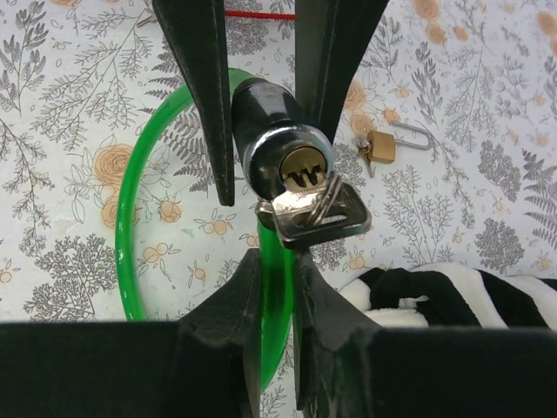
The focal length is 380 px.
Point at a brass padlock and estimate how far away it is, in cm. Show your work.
Location: (381, 154)
Opposite edges: (380, 162), (382, 132)
Size in pixels = √((382 - 380)² + (162 - 132)²) = 30 px
Actual size ≈ 3.1 cm
Depth = focal length · actual size / size in pixels = 380 · 3.1 / 30 = 39.3 cm
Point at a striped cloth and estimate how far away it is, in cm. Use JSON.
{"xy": [445, 293], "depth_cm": 29.6}
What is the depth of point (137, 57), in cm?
34.3
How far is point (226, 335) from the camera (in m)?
0.07
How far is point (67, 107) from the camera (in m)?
0.32
